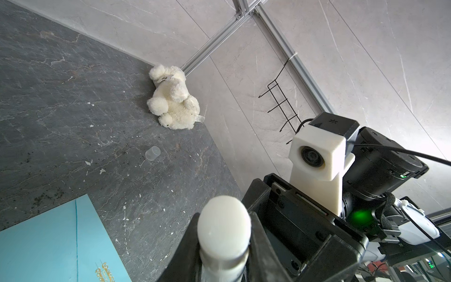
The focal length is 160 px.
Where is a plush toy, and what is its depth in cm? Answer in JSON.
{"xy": [173, 100], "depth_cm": 45.5}
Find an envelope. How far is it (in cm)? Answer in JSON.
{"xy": [48, 239], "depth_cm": 19.2}
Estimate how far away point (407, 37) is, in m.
0.542
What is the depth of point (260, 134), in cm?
73.6
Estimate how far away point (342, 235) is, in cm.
12.4
